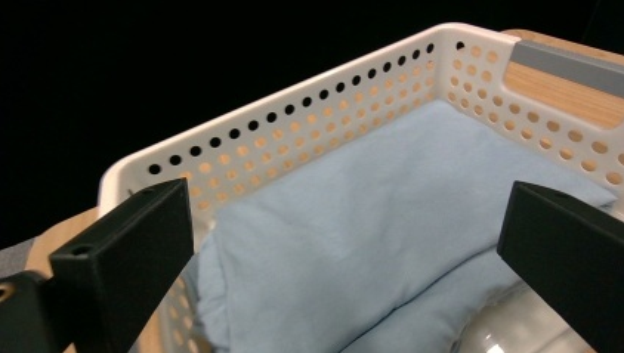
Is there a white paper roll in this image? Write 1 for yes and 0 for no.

0

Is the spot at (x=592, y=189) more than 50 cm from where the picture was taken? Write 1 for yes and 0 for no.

0

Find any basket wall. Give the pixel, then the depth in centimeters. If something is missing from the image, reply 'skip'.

(x=294, y=139), 26 cm

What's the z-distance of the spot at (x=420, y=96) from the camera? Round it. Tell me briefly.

From the viewpoint of this photo, the spot at (x=420, y=96) is 30 cm away.

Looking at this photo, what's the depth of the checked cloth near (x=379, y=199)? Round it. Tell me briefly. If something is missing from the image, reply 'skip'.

skip

